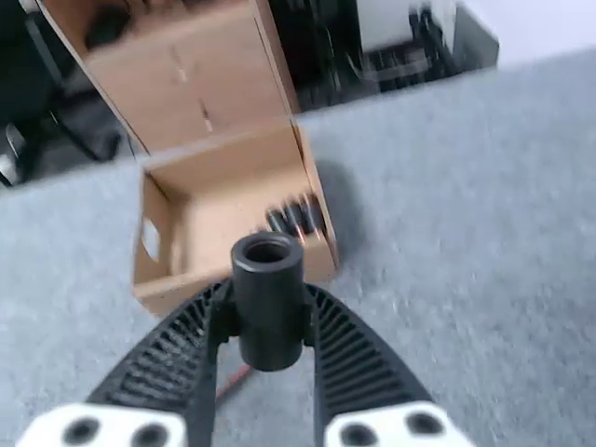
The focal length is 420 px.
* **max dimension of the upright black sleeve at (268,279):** 42 millimeters
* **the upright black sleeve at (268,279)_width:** 19 millimeters
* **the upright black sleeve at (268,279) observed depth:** 110 millimeters
